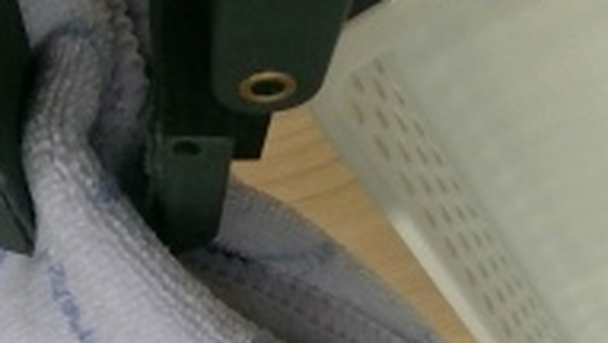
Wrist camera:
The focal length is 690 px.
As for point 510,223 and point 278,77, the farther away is point 510,223.
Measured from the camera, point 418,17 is 16.6 centimetres away.
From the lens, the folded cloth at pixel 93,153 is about 8.7 centimetres away.
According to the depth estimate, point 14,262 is 9.3 centimetres from the camera.
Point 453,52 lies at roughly 26.4 centimetres from the camera.
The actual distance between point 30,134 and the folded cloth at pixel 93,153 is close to 0.8 centimetres.
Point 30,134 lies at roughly 8.4 centimetres from the camera.
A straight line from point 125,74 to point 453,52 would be 18.9 centimetres long.
